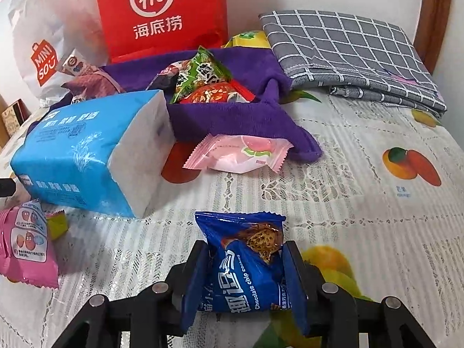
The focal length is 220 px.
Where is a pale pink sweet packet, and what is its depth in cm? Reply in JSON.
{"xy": [224, 153], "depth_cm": 14.7}
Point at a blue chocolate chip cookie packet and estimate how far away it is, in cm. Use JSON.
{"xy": [245, 272], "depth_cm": 9.8}
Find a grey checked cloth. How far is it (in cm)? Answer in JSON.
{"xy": [367, 59], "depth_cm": 28.6}
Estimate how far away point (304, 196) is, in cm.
15.3
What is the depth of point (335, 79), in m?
0.231
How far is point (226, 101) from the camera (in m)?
0.204
